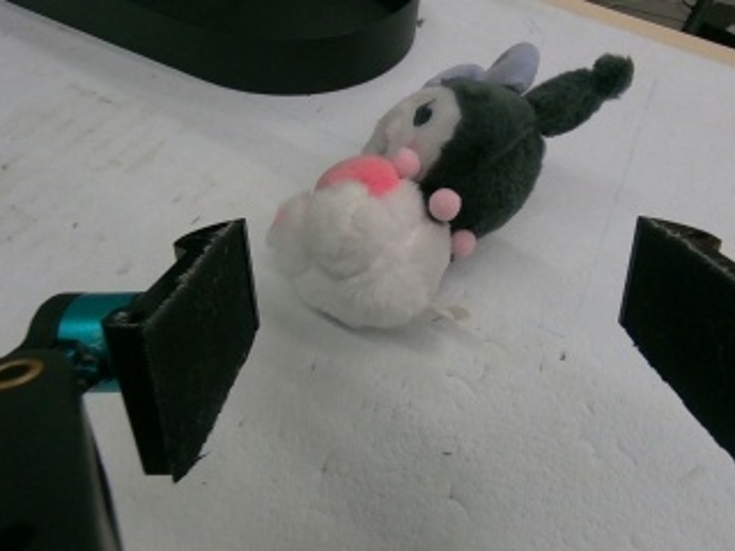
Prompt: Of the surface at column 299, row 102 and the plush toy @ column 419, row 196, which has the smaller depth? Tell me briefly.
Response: The plush toy @ column 419, row 196 is closer to the camera.

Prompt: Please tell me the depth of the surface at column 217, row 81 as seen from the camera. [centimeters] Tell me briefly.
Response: The depth is 25.6 centimeters.

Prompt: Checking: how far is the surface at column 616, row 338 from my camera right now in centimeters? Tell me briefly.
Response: Depth: 17.7 centimeters.

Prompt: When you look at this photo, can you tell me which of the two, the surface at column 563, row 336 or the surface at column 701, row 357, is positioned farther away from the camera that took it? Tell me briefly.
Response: My answer is the surface at column 563, row 336.

